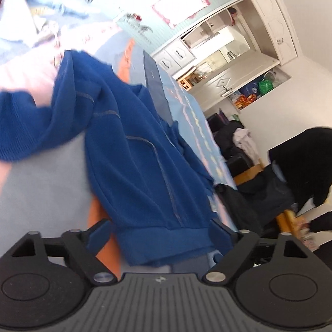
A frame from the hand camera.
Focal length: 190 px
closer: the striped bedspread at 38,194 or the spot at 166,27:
the striped bedspread at 38,194
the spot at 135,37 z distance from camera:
1.96 m
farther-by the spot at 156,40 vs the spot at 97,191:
1.80 m
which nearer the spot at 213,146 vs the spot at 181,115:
the spot at 181,115
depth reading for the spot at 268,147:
2.09 m
